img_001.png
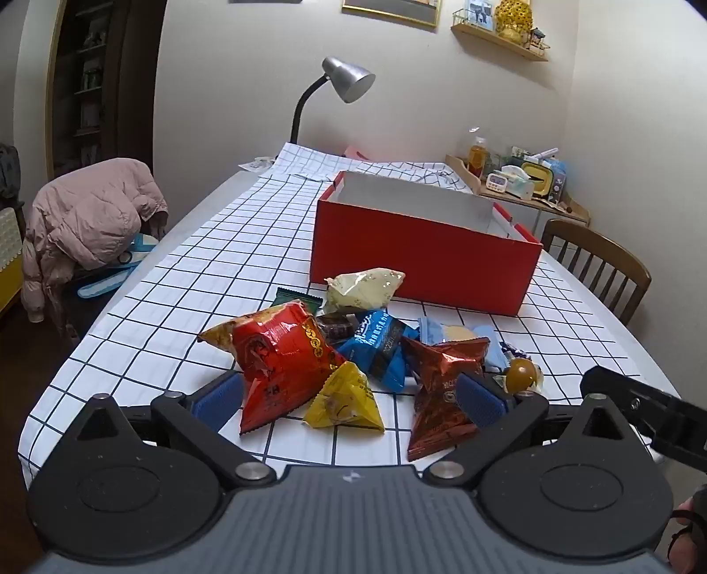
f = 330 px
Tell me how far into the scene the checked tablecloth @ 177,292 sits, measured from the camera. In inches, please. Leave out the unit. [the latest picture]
14.1
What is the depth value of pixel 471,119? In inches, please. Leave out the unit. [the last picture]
48.0
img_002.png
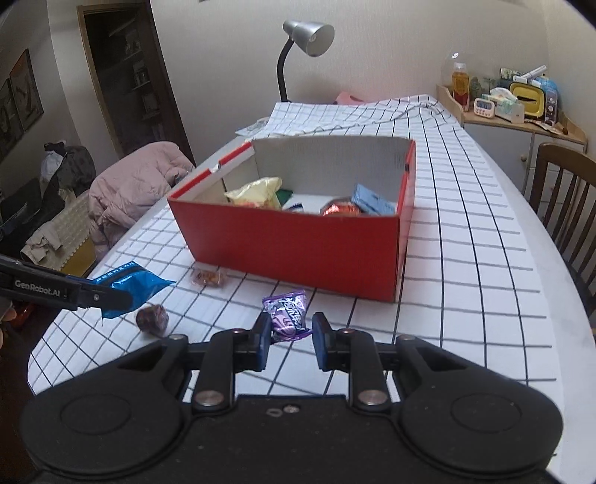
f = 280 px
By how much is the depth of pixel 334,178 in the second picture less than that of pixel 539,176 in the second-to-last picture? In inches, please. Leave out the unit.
29.8
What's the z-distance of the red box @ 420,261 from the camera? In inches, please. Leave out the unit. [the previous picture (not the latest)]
15.2
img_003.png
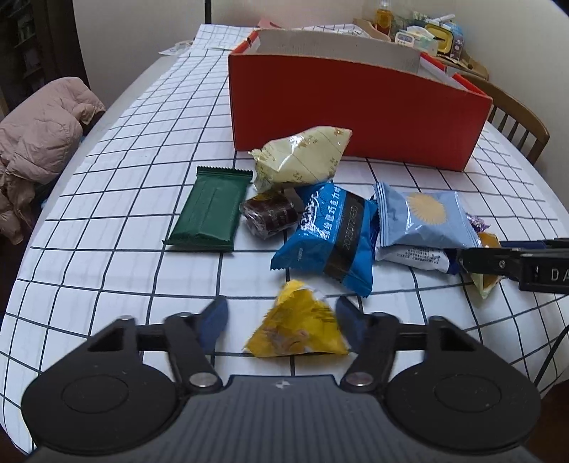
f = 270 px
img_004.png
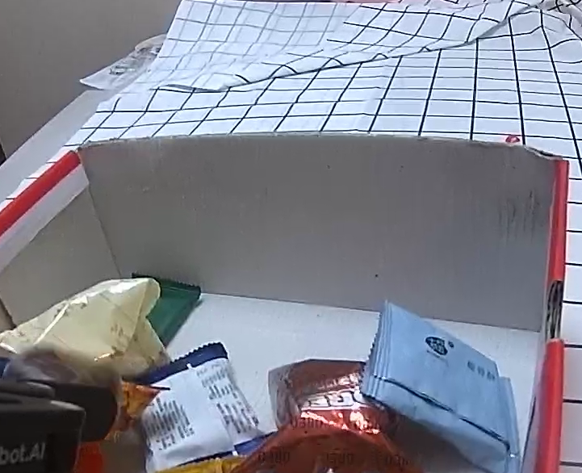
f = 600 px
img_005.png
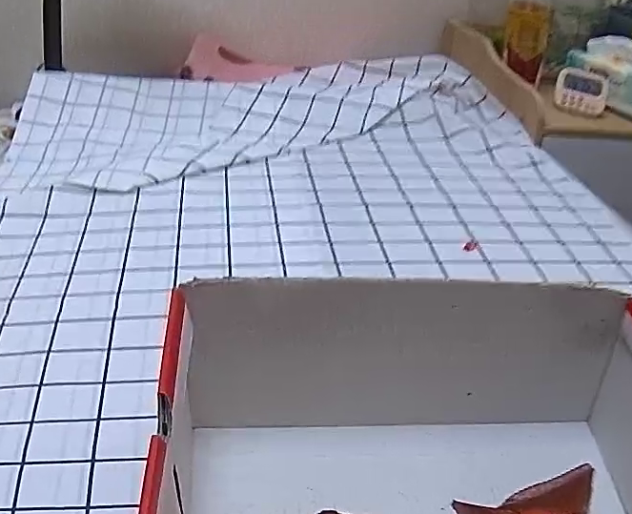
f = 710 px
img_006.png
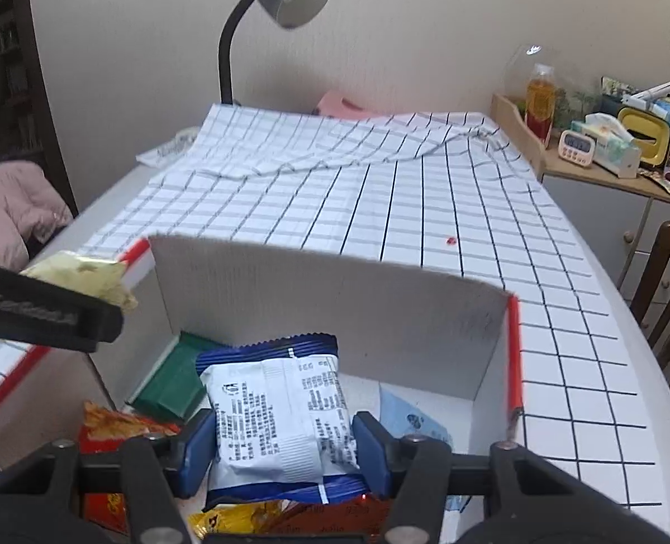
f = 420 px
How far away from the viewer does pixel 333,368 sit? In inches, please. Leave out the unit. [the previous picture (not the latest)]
17.2
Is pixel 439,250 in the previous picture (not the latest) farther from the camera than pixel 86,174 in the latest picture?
no
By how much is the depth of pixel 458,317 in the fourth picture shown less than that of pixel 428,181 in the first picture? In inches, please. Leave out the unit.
29.5
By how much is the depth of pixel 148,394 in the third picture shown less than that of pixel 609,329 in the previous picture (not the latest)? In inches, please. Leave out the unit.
15.1
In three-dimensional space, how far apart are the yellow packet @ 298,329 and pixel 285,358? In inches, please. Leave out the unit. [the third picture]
1.5
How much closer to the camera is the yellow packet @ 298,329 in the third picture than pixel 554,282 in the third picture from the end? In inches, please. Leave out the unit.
2.6
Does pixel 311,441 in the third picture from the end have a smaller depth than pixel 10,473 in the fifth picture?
yes
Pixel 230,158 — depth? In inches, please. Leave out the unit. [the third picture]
10.6
